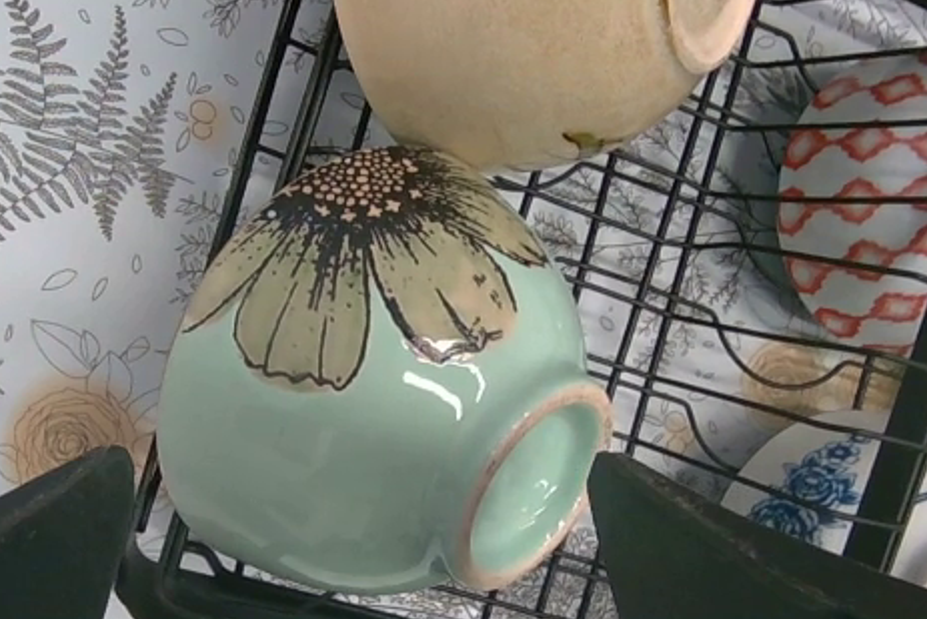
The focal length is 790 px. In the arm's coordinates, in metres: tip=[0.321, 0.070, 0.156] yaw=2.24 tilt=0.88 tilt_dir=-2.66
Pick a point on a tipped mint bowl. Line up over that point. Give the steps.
Tipped mint bowl: at (363, 415)
Going straight down, the gripper lands at: (350, 460)
Error right in the image ≈ 0.002 m
Error up in the image ≈ 0.009 m
Image right, in the arm's axes = (cos(yaw), sin(yaw)) = (cos(2.24), sin(2.24)) = (-0.620, 0.784)
Image up, in the arm's axes = (-sin(yaw), cos(yaw)) = (-0.784, -0.620)
Move = error right × image right + error up × image up = 0.002 × (-0.620, 0.784) + 0.009 × (-0.784, -0.620) = (-0.008, -0.004) m
Goal = tip + move = (0.321, 0.070) + (-0.008, -0.004) = (0.313, 0.066) m
Distance to move = √((-0.008)² + (-0.004)²) = 0.009 m
Lined up already (within 0.02 m)? 0.009 < 0.02, so yes
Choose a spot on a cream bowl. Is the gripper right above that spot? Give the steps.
Cream bowl: at (543, 3)
Going straight down, the gripper lands at: (350, 460)
Error right in the image ≈ 0.038 m
Error up in the image ≈ 0.091 m
Image right, in the arm's axes = (cos(yaw), sin(yaw)) = (cos(2.24), sin(2.24)) = (-0.620, 0.784)
Image up, in the arm's axes = (-sin(yaw), cos(yaw)) = (-0.784, -0.620)
Move = error right × image right + error up × image up = 0.038 × (-0.620, 0.784) + 0.091 × (-0.784, -0.620) = (-0.095, -0.027) m
Goal = tip + move = (0.321, 0.070) + (-0.095, -0.027) = (0.226, 0.043) m
Distance to move = √((-0.095)² + (-0.027)²) = 0.099 m
Lined up (within 0.02 m)? 0.099 ≥ 0.02, so no
